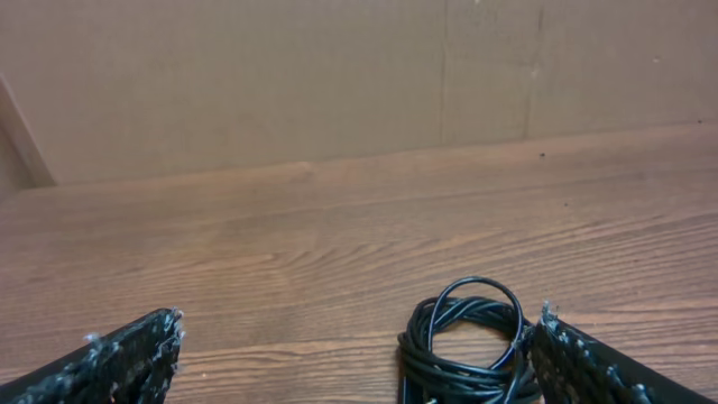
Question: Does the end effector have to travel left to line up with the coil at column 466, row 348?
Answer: No.

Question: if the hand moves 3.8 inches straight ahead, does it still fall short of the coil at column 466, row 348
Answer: Yes.

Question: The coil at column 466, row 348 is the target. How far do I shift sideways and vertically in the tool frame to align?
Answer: 3.3 inches right; 6.0 inches down.

